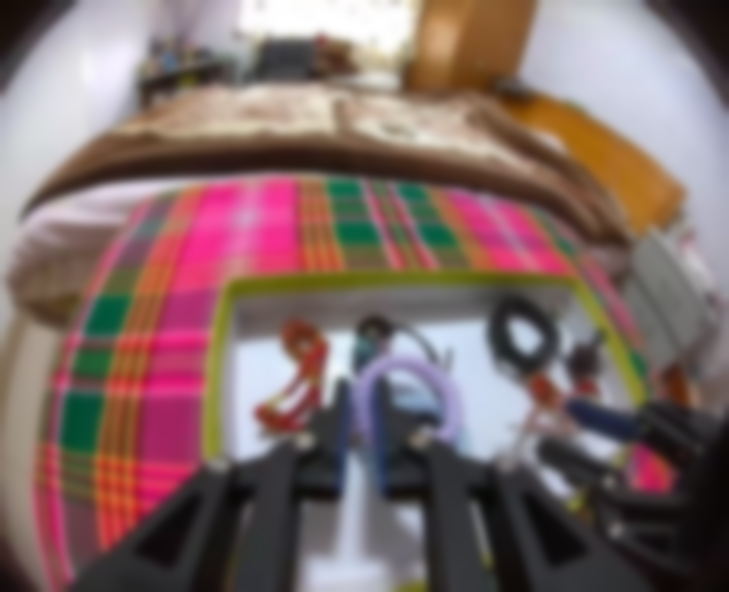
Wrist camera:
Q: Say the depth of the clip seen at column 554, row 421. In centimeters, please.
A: 13.0cm
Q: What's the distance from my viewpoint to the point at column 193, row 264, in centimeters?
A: 17.7cm
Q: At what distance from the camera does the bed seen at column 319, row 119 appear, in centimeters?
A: 64.6cm
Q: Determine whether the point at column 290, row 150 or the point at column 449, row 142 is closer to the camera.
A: The point at column 290, row 150
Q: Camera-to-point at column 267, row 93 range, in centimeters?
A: 89.0cm
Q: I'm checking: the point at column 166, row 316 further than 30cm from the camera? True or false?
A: False
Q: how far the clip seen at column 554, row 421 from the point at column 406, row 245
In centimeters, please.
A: 17.5cm
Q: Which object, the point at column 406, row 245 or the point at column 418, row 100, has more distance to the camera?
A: The point at column 418, row 100
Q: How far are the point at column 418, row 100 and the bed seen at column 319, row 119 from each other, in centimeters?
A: 102.7cm
